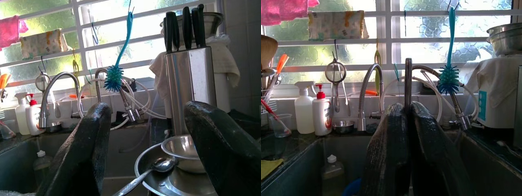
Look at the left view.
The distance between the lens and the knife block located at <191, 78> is 375 millimeters.
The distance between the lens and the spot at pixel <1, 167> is 562 millimeters.
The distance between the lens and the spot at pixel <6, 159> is 583 millimeters.
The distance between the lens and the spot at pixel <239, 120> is 524 millimeters.
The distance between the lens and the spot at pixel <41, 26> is 790 millimeters.
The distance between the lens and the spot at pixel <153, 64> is 566 millimeters.
